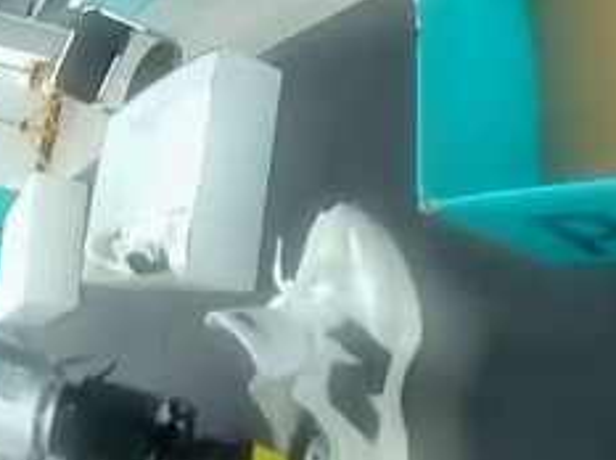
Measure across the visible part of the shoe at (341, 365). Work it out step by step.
Physical span ≈ 14.7 cm
Edge pixels: (251, 393), (418, 343)
Span in the image = √((418 - 251)² + (393 - 343)²) = 174 px
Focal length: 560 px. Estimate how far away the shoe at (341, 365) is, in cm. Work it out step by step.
Distance from the camera = focal length × physical span / span in the image = 560 × 14.7 / 174 = 47.3 cm
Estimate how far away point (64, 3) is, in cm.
407.6
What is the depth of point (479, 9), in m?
0.34
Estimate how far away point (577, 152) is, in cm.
37.4
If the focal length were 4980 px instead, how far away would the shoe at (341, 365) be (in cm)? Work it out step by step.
Distance from the camera = focal length × physical span / span in the image = 4980 × 14.7 / 174 = 420.7 cm
